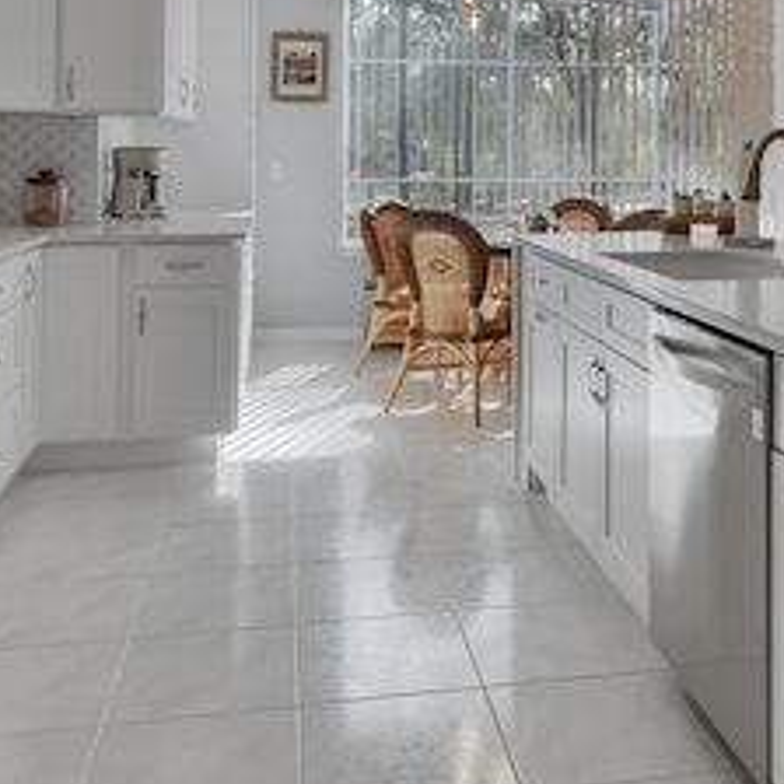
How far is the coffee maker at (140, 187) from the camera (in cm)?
516.4
